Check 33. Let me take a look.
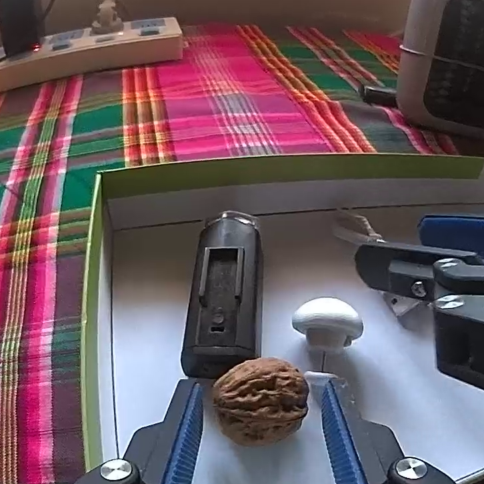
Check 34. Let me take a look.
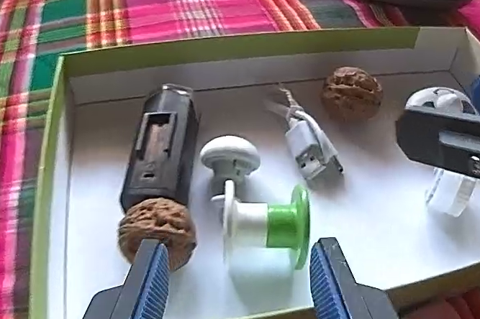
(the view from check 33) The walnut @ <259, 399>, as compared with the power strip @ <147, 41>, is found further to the right in the image.
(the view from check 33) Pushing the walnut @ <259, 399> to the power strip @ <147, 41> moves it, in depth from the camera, farther
